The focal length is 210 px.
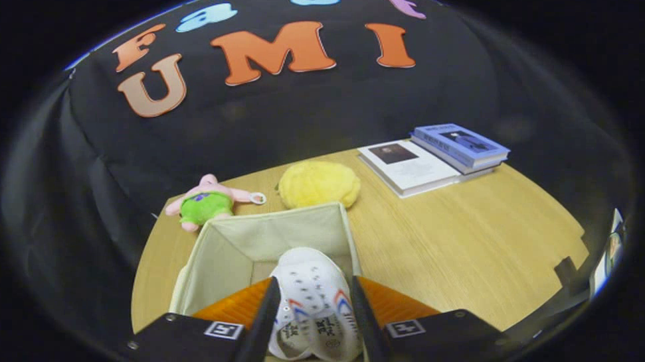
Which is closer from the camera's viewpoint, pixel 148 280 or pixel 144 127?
pixel 148 280

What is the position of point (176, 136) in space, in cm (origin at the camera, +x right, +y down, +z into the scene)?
(-46.9, -15.6, 54.4)

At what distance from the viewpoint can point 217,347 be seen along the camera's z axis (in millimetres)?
53

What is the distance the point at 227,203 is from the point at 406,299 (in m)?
0.41

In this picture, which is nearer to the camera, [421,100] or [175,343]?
[175,343]

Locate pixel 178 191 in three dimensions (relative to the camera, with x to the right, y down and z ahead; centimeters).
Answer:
(-55.9, 3.7, 67.0)

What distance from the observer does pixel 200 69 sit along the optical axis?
450 millimetres

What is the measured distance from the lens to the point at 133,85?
15.18 inches

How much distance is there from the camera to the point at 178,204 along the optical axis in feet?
1.42

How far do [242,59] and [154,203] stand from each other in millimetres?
698

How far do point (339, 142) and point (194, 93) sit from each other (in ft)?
1.61

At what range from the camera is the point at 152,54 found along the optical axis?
361 millimetres

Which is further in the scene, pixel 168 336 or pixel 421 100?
pixel 421 100

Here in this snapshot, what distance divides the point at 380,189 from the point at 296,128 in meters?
0.34

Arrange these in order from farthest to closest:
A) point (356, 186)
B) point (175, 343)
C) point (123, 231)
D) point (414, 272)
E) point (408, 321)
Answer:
point (123, 231)
point (356, 186)
point (414, 272)
point (408, 321)
point (175, 343)

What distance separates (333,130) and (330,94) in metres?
0.12

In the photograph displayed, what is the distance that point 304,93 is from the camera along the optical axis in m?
0.58

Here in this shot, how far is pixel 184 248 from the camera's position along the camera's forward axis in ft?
1.27

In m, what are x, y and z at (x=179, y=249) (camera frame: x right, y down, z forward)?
(-0.332, 0.163, 0.385)

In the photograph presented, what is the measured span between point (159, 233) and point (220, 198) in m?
0.27

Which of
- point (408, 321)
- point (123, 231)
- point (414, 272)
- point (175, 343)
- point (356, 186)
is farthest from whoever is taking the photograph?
point (123, 231)

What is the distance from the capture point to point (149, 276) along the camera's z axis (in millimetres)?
313

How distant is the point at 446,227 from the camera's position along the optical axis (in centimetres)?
32.2
